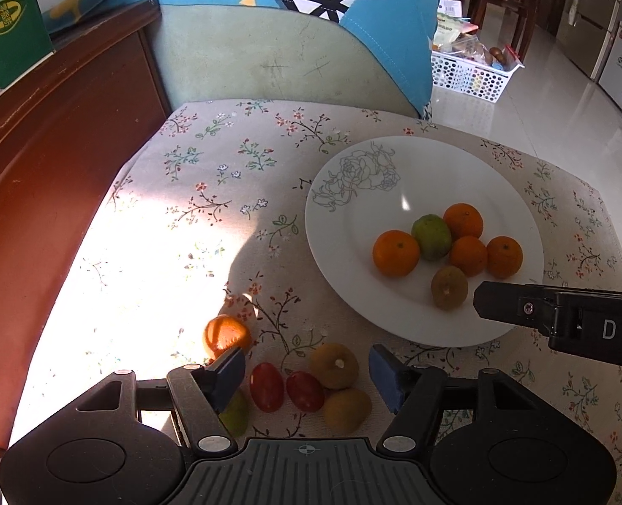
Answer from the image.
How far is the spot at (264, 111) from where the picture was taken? 13.0 inches
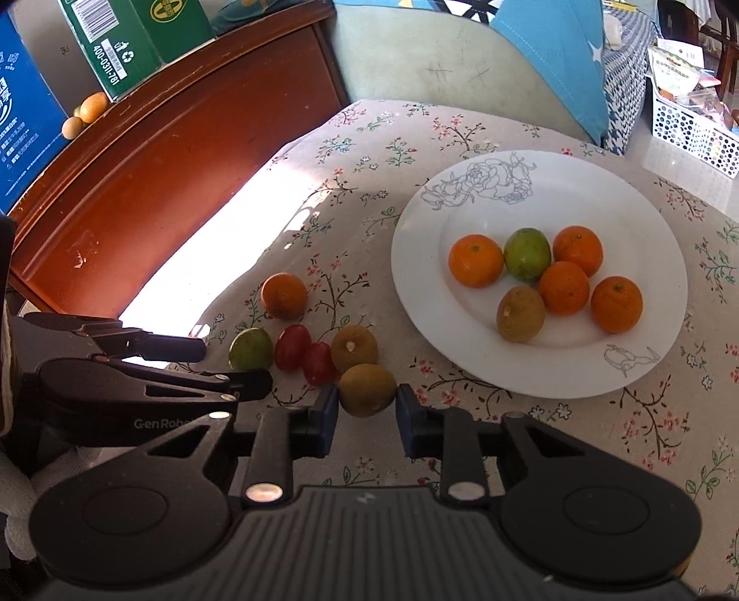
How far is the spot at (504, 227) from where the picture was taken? 8.8 inches
